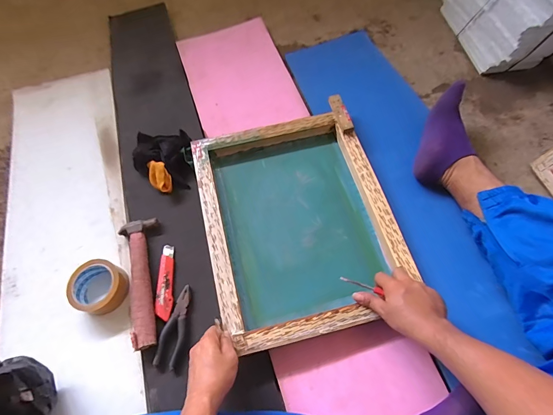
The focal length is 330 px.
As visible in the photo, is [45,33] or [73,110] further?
[45,33]

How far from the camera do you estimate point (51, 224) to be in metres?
0.719

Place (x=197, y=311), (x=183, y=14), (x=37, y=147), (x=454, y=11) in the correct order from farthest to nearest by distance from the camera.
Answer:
1. (x=183, y=14)
2. (x=454, y=11)
3. (x=37, y=147)
4. (x=197, y=311)

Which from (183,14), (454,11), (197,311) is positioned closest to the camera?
(197,311)

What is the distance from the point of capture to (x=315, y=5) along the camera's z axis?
0.978 metres

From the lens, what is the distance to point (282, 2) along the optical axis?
0.977 metres

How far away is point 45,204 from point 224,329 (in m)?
0.517

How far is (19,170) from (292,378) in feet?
2.574

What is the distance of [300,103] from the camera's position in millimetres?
838

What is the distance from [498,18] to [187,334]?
1.006 meters

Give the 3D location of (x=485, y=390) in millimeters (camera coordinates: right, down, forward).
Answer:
(246, 214, 382)

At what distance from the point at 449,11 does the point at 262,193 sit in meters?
0.756

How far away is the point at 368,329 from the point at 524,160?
0.548m

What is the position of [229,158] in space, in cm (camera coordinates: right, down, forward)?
(-11.0, -11.5, 76.1)

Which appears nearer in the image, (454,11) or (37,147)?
(37,147)

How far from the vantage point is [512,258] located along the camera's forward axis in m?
0.541

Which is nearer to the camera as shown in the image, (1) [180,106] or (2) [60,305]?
(2) [60,305]

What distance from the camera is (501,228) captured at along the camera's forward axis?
56.8cm

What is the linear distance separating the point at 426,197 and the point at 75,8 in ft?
3.802

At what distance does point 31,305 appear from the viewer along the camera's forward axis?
65.0cm

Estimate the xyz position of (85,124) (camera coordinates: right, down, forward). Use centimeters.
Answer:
(-48.7, -21.2, 83.1)

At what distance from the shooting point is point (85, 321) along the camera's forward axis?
2.088ft

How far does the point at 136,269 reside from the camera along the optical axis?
2.129ft
